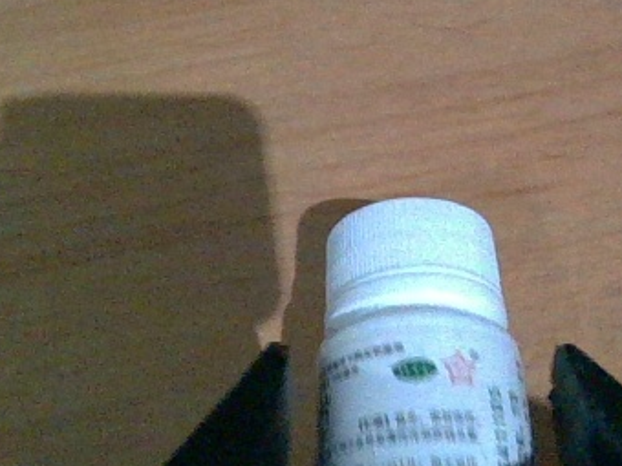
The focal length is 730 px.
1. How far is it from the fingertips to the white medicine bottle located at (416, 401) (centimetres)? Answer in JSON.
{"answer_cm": 1.3}
